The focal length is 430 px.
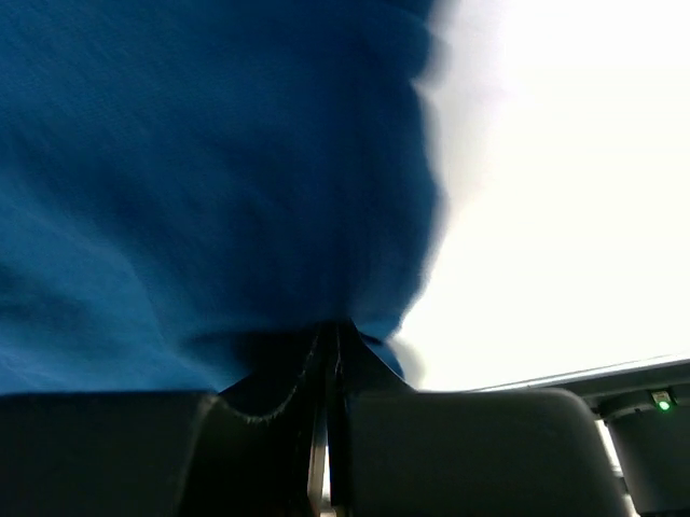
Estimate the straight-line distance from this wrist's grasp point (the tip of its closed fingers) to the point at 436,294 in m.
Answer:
0.039

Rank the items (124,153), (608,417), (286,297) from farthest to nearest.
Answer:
(608,417)
(286,297)
(124,153)

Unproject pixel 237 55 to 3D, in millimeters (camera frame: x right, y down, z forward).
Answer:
(-20, -38, 78)

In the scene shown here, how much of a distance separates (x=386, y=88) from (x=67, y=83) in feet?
0.203

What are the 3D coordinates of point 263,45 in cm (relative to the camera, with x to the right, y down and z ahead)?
(-1.5, -3.9, 7.6)

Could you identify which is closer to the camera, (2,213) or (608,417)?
(2,213)

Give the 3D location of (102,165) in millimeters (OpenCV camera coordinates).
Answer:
(-56, -22, 97)

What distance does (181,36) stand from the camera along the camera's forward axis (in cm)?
7.4

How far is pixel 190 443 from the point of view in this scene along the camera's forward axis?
31 millimetres

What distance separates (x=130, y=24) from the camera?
7.2 centimetres

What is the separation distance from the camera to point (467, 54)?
0.261ft

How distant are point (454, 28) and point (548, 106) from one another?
0.028 meters

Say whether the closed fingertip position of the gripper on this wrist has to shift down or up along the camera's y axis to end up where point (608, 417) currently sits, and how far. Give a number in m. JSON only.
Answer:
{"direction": "down", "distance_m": 0.073}

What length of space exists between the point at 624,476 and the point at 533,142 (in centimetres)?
23.2

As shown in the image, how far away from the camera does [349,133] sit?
9.2 centimetres

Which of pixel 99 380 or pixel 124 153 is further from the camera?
pixel 99 380

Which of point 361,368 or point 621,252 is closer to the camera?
point 361,368

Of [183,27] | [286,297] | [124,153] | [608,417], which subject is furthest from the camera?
[608,417]

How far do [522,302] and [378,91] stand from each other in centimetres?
11.0

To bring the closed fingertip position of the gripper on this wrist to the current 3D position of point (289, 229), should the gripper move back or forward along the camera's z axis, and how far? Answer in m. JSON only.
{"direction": "back", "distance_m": 0.036}

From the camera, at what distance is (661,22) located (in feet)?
0.247

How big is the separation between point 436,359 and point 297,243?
0.121 metres

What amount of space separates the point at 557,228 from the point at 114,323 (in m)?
0.151

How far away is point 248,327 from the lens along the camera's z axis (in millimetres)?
139

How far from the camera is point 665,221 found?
0.123 metres

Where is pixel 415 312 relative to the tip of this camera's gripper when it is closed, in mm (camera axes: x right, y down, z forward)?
(32, 1, 17)

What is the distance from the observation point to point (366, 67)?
8.1cm
